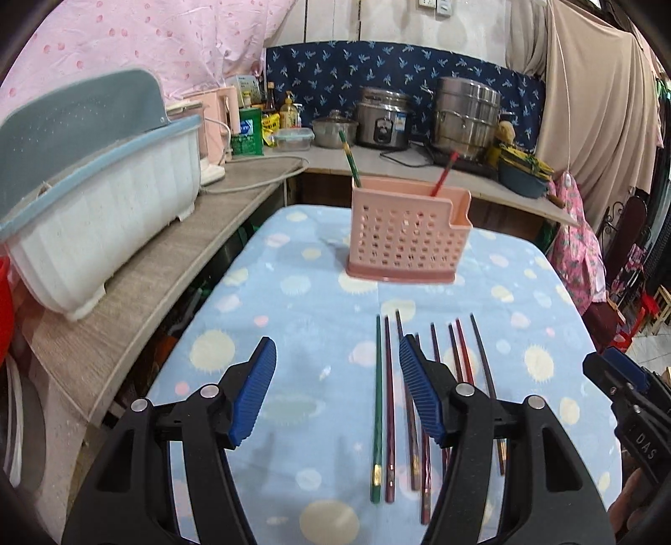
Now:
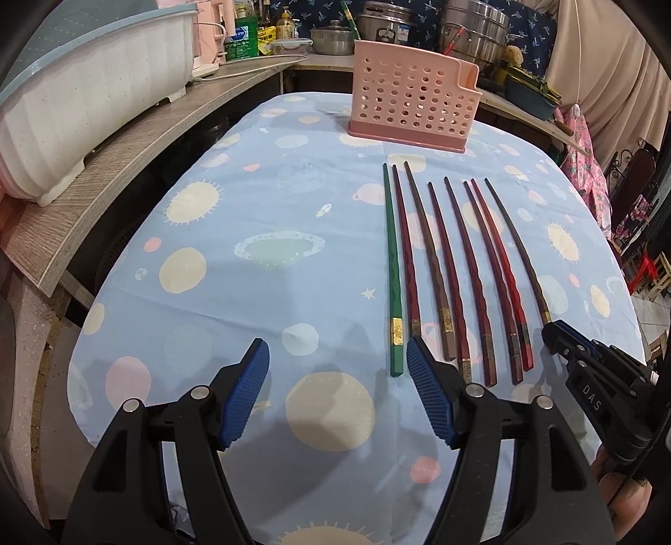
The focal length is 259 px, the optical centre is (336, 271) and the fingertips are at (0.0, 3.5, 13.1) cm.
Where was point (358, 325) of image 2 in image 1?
[349, 470]
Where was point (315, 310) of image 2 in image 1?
[318, 458]
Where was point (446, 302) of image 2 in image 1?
[417, 449]
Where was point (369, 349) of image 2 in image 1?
[357, 486]
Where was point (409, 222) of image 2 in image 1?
[394, 381]
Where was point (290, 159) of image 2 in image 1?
[294, 311]
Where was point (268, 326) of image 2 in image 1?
[284, 471]
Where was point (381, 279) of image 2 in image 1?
[368, 436]
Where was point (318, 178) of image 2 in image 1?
[319, 337]
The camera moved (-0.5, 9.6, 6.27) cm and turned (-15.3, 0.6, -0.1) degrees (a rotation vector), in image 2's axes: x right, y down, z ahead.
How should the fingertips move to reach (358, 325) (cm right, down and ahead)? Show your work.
In image 1: (349, 470)
Lens distortion: too large to triangulate
Estimated depth ≈ 17.4 cm
Right of the camera = (x - centre x) × depth / focal length = (358 - 336) × 17.4 / 259 = 1.5 cm
Down from the camera = (y - centre y) × depth / focal length = (325 - 271) × 17.4 / 259 = 3.6 cm
From the fingertips = (right, down, depth) - fingertips = (1.5, 3.6, 17.4) - (0.0, 3.5, 13.1) = (1.5, 0.1, 4.3) cm
Between the fingers? no
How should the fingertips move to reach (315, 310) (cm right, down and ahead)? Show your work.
In image 1: (318, 458)
Lens distortion: too large to triangulate
Estimated depth ≈ 17.9 cm
Right of the camera = (x - centre x) × depth / focal length = (315 - 336) × 17.9 / 259 = -1.5 cm
Down from the camera = (y - centre y) × depth / focal length = (310 - 271) × 17.9 / 259 = 2.7 cm
From the fingertips = (right, down, depth) - fingertips = (-1.5, 2.7, 17.9) - (0.0, 3.5, 13.1) = (-1.5, -0.8, 4.8) cm
Between the fingers? no
